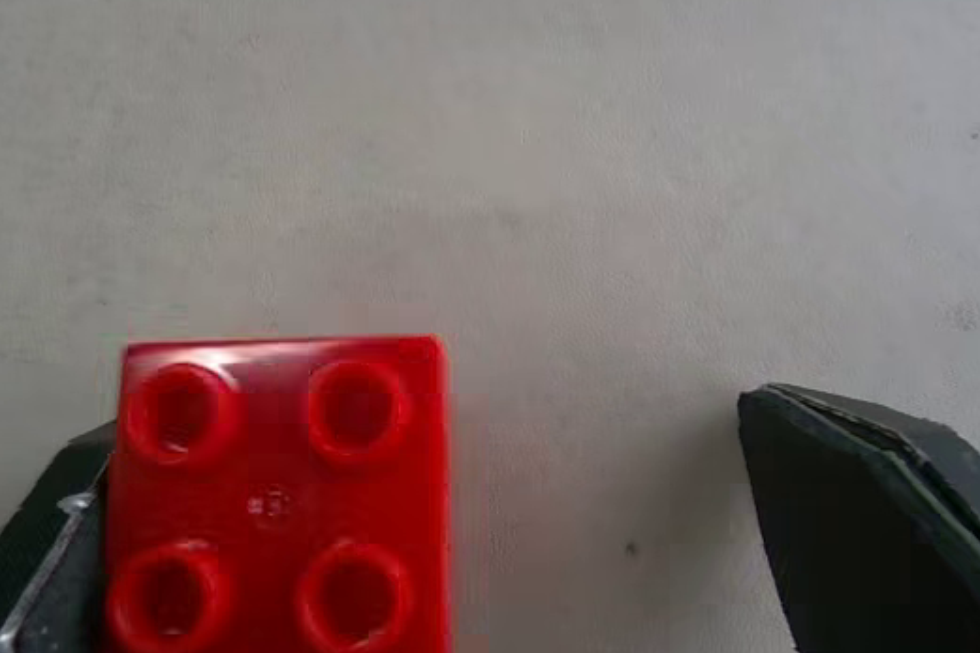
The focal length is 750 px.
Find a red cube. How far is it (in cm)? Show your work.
Location: (281, 492)
Opposite edges: (107, 518), (445, 512)
Size in pixels = sqrt((445 - 107)^2 + (518 - 512)^2) = 338 px
Actual size: about 3.2 cm
Depth = focal length * actual size / size in pixels = 750 * 3.2 / 338 = 7.1 cm
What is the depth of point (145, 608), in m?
0.068
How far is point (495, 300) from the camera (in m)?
0.108
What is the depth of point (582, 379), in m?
0.104
